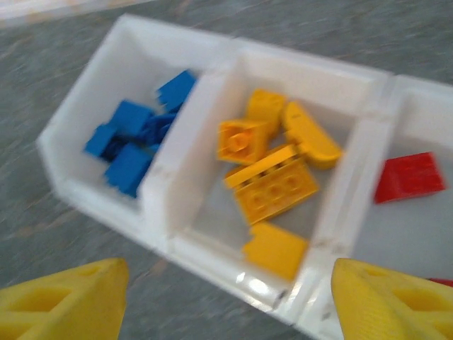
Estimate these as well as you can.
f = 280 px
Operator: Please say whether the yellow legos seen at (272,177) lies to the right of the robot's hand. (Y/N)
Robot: Y
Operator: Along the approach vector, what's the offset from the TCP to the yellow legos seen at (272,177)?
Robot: Estimated 13.8 cm.
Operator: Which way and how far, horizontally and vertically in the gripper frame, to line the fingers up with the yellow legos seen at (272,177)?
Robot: Move the gripper 3.6 cm to the right and 3.7 cm down.
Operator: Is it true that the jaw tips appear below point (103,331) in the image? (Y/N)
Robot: N.
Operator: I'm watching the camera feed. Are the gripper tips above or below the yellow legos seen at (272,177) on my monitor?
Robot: In the picture, the gripper tips are below the yellow legos seen at (272,177).
